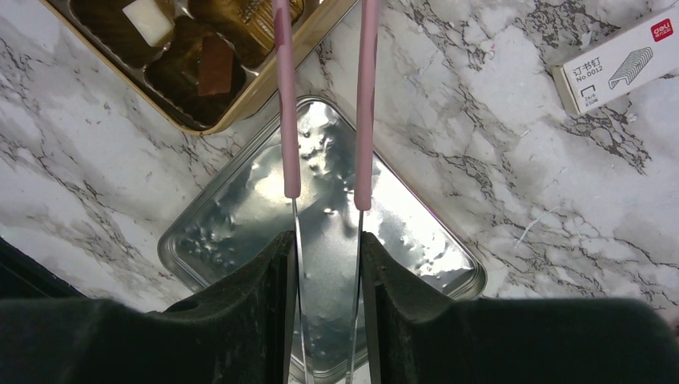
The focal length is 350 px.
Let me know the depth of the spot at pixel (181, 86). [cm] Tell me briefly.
Roughly 19.1 centimeters.

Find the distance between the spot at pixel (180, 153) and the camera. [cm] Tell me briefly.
24.5 centimeters.

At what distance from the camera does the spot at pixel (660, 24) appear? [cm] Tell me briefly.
Its depth is about 17.2 centimeters.

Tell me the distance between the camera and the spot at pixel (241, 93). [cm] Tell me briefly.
I'd estimate 17.1 centimeters.

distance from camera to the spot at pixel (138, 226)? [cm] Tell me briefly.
Around 27.3 centimeters.

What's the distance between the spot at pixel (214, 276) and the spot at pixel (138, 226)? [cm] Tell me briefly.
7.3 centimeters or so.

